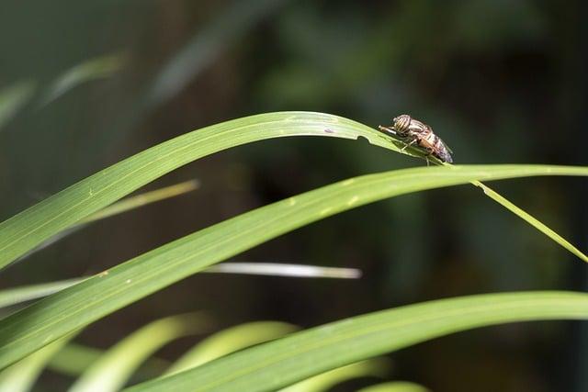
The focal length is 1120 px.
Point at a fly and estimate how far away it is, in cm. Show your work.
Location: (419, 137)
Endpoints: (380, 125), (452, 159)
Span in pixels = √((452 - 380)² + (159 - 125)²) = 80 px
Physical span ≈ 1.2 cm
Distance from the camera = focal length · physical span / span in pixels = 1120 · 1.2 / 80 = 16.8 cm
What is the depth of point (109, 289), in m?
0.12
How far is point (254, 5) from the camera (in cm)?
25.0
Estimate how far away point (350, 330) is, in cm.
11.1
